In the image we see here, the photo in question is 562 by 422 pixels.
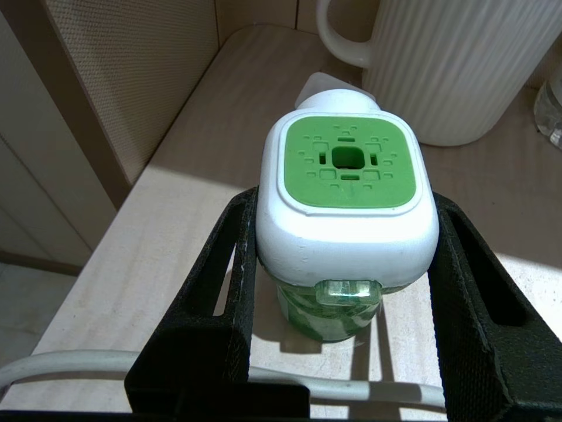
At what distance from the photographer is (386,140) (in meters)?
0.107

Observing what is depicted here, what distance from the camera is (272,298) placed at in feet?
0.538

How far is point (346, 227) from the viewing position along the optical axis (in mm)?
93

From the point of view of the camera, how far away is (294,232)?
0.094 metres

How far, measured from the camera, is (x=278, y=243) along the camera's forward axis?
9.6cm

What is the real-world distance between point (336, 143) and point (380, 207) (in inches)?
0.94

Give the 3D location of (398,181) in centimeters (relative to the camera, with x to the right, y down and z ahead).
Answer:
(3.1, -0.8, 9.8)

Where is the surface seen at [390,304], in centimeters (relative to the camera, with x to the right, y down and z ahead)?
(4.9, 4.2, 16.5)

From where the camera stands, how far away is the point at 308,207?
0.309 feet

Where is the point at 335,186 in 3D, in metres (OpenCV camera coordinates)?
(0.014, -0.007, 0.098)

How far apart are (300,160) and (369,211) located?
2.4cm

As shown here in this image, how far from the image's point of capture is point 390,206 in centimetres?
9.4

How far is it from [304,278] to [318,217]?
0.65 inches

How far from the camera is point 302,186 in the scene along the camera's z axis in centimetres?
9.8

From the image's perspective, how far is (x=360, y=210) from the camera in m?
0.093
